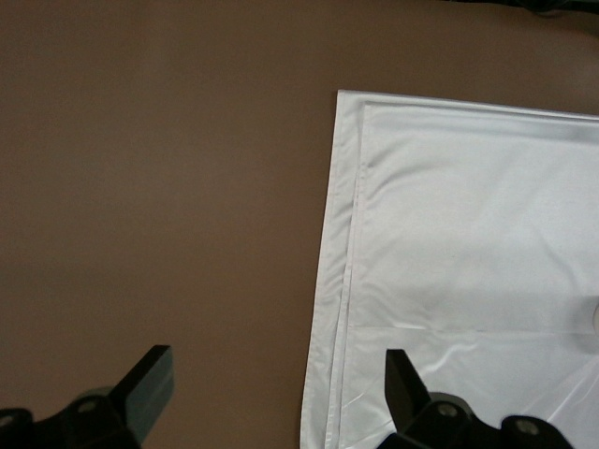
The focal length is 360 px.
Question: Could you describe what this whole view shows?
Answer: A folded white cloth lies on a plain brown surface, filling much of the right side of the view. Two black gripper fingers reach in from the bottom edge, and a bit of something dark shows at the top right corner.

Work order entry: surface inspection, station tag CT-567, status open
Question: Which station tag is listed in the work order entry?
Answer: CT-567

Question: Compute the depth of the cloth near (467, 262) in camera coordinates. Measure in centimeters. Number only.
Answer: 58.1

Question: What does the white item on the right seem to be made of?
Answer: Smooth, slightly shiny fabric

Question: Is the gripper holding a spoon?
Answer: No, there is no spoon in the gripper.

